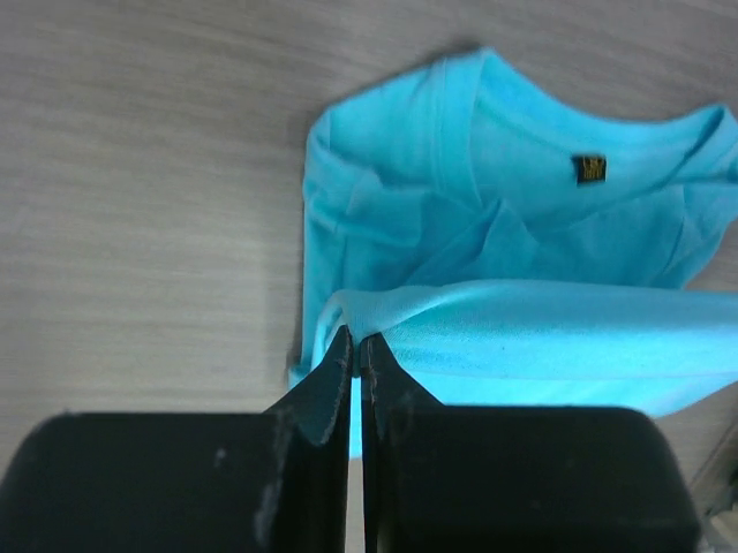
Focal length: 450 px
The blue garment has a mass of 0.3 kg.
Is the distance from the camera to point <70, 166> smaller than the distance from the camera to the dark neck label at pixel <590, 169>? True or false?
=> True.
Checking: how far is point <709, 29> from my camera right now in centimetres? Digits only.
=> 24
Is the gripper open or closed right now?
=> Closed, or very nearly so.
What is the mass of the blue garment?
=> 0.3 kg
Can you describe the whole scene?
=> A black two-fingered gripper reaches in from the bottom of the view, with its tips at a raised fold of cloth. The cloth is part of a bright blue garment lying partly folded on a grey-brown surface with a wood-like grain.
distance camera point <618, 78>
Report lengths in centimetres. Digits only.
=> 24
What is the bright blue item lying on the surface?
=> It is a piece of clothing that looks like a folded shirt.
